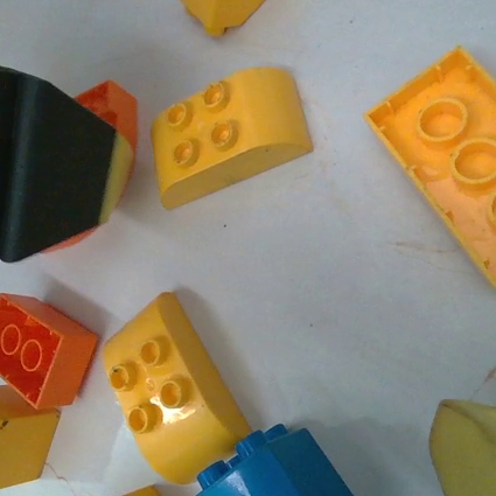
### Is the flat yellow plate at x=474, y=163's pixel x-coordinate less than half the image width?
No

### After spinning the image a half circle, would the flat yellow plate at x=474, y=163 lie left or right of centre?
Left

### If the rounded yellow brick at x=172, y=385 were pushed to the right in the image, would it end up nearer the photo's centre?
Yes

